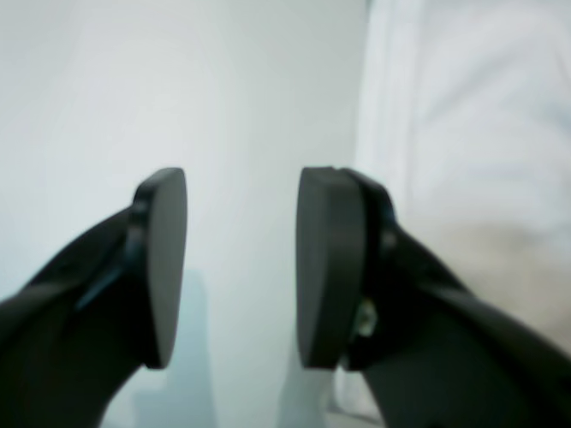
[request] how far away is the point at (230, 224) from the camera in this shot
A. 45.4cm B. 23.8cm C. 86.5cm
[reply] B. 23.8cm
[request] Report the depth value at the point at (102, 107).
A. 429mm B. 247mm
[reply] B. 247mm
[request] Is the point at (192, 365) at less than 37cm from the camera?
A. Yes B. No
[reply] A. Yes
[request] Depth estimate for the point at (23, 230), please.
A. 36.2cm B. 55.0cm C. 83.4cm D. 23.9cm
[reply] D. 23.9cm
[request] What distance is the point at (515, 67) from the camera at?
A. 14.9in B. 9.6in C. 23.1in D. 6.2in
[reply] B. 9.6in
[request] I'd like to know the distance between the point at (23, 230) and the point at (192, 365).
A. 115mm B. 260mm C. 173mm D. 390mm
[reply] A. 115mm
